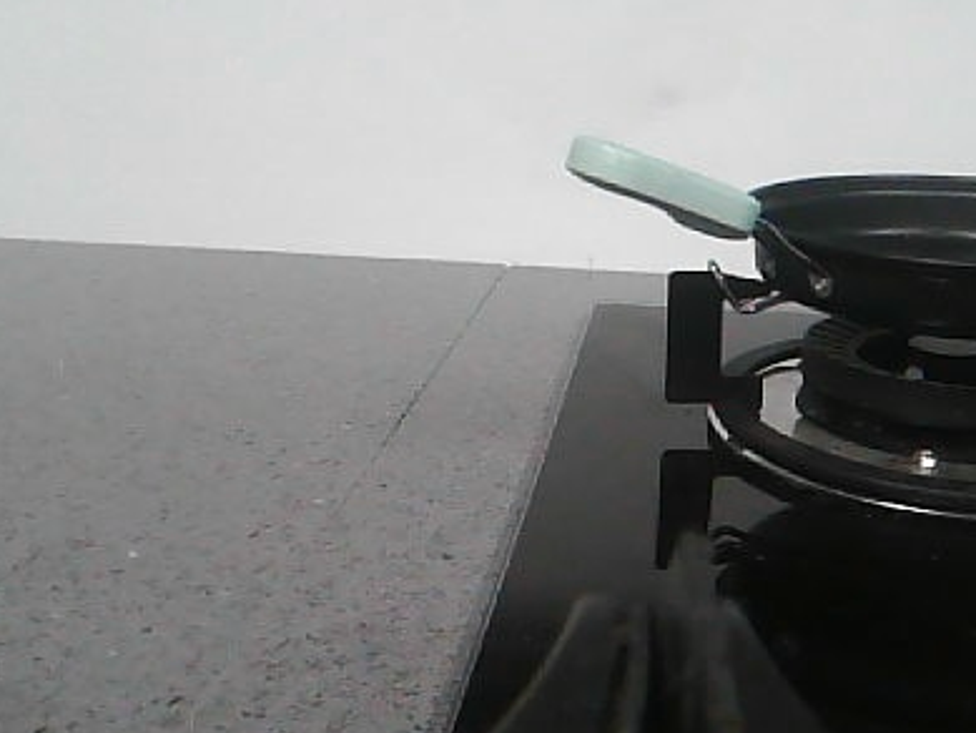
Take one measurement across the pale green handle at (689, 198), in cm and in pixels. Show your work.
Physical size ≈ 6.3 cm
Edge pixels: (570, 151), (757, 225)
Size in pixels = √((757 − 570)² + (225 − 151)²) = 201 px
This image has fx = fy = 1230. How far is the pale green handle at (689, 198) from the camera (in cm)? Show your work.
Depth = focal length × physical size ÷ size in pixels = 1230 × 6.3 ÷ 201 = 38.6 cm
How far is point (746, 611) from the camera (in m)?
0.333
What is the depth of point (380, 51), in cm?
68.8
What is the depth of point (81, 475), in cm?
41.1
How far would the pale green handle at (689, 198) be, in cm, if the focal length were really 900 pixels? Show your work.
Depth = focal length × physical size ÷ size in pixels = 900 × 6.3 ÷ 201 = 28.2 cm
